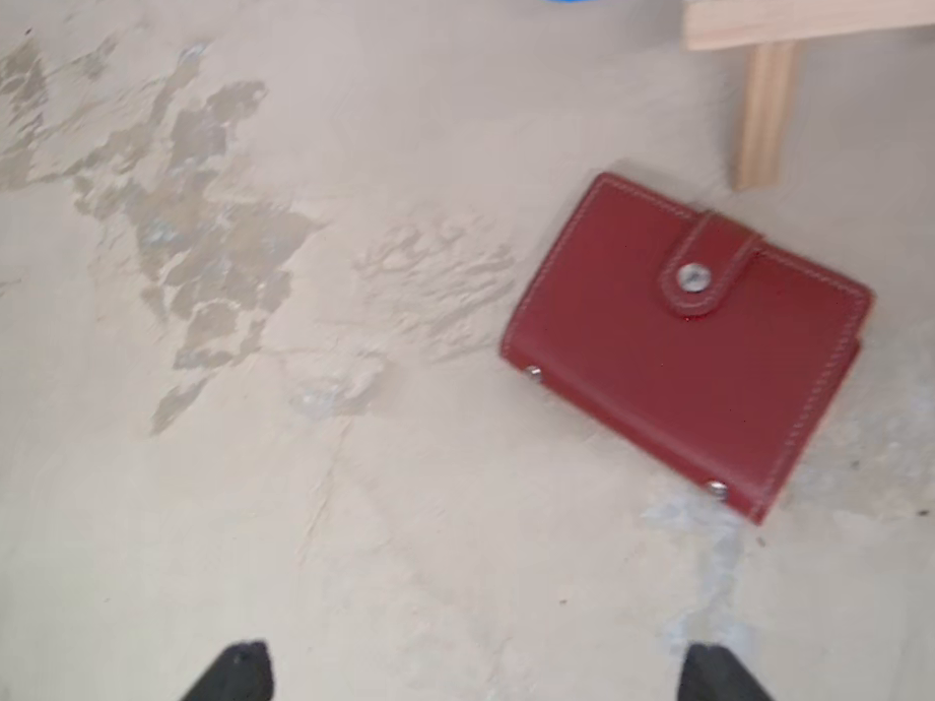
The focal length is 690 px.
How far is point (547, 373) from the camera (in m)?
0.251
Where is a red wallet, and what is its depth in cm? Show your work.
Pixel: (677, 324)
Opposite edges: (549, 252), (823, 412)
Size in pixels = √((823 − 549)² + (412 − 252)²) = 317 px
Physical size ≈ 10.5 cm
Distance = focal length × physical size / size in pixels = 690 × 10.5 / 317 = 22.9 cm
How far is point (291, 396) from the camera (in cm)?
30.5
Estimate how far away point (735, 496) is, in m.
0.219
